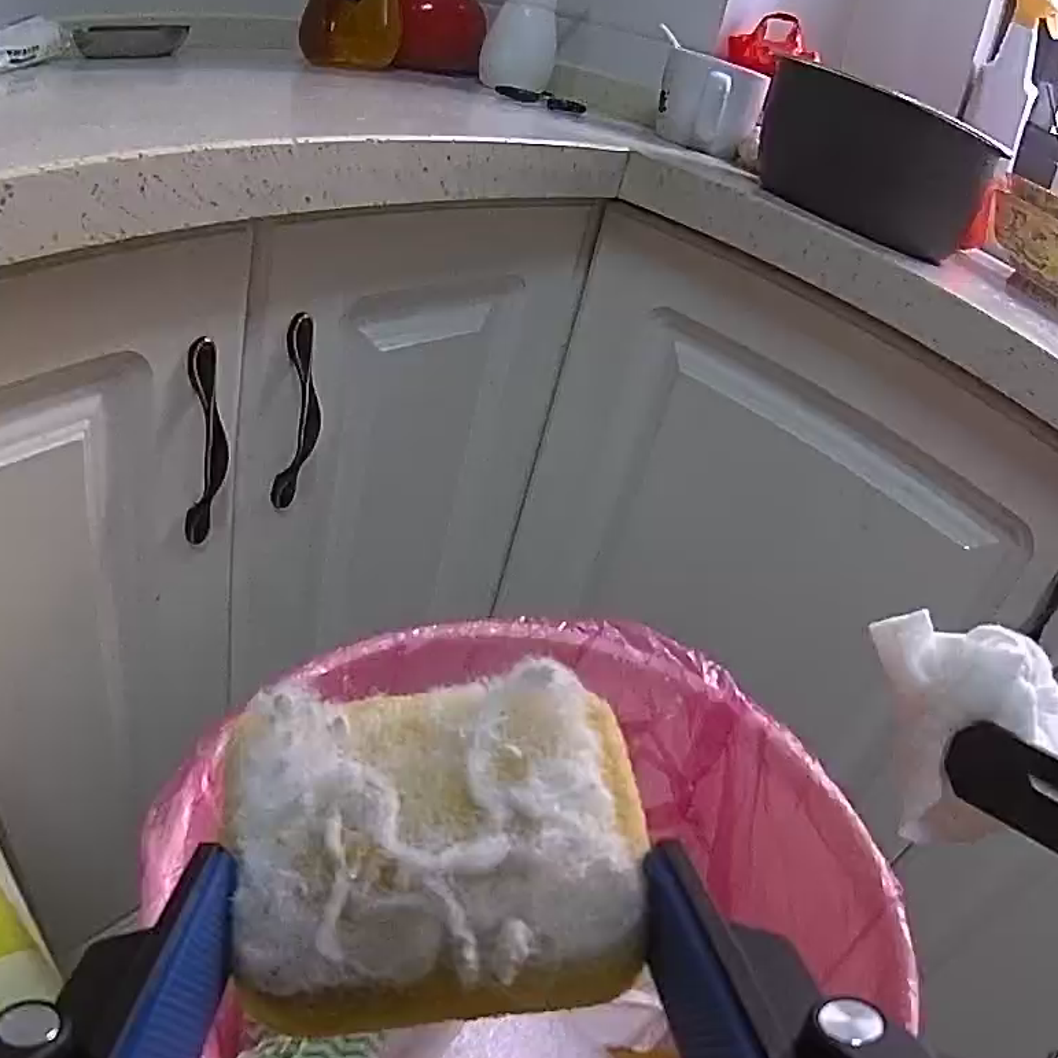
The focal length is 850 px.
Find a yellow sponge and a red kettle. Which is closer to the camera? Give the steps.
Yellow sponge: pixel (441, 854), depth: about 11.7 cm
Red kettle: pixel (441, 18), depth: about 68.5 cm
Compare the depths: 11.7 < 68.5
Closer: yellow sponge
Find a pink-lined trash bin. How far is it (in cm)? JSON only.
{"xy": [722, 767], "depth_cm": 31.2}
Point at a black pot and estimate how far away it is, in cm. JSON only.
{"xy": [859, 154], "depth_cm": 42.5}
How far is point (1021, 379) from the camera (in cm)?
38.9
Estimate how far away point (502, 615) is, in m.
0.835
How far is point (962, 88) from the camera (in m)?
0.708
